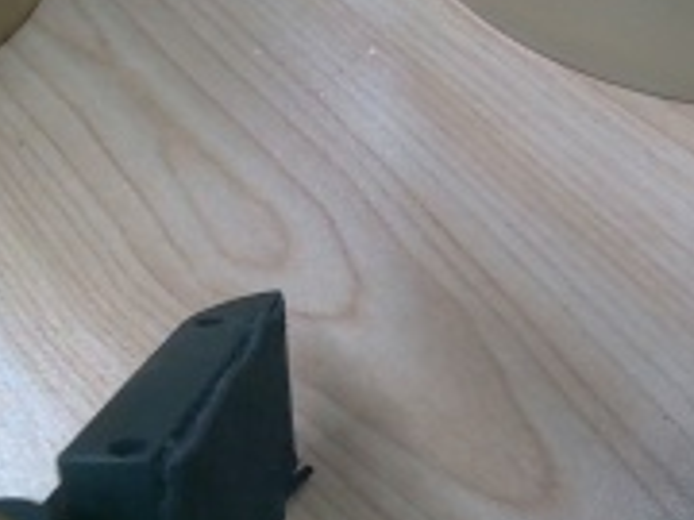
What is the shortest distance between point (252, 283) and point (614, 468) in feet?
0.185

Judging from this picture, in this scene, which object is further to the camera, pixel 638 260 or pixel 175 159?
pixel 175 159

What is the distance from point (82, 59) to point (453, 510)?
100 mm

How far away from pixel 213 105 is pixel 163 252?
28 mm

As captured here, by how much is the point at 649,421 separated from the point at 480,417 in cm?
2.2

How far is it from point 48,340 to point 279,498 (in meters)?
0.051

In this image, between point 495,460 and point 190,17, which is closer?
point 495,460

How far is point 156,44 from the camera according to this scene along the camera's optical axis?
0.152 meters

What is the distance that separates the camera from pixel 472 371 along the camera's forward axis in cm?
11.1

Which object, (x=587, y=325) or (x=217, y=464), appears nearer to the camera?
(x=217, y=464)

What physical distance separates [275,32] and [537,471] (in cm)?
8.9

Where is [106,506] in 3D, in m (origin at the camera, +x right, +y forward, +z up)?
(-0.017, 0.062, -0.017)

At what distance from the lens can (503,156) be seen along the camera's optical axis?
12.9cm

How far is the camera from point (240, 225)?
12.9 cm

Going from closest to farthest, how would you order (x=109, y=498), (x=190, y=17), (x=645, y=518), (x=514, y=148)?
(x=109, y=498) → (x=645, y=518) → (x=514, y=148) → (x=190, y=17)

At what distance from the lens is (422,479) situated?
104 millimetres

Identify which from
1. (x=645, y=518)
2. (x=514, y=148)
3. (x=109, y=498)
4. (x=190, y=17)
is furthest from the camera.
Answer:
(x=190, y=17)

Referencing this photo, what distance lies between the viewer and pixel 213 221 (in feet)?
0.427

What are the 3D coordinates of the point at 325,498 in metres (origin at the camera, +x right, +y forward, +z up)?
(-0.002, 0.105, -0.030)

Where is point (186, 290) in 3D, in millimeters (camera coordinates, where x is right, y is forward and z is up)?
(-22, 124, -4)

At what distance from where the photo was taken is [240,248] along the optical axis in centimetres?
12.7

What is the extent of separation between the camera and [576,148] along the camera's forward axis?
5.05 inches

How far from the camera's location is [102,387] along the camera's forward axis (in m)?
0.118
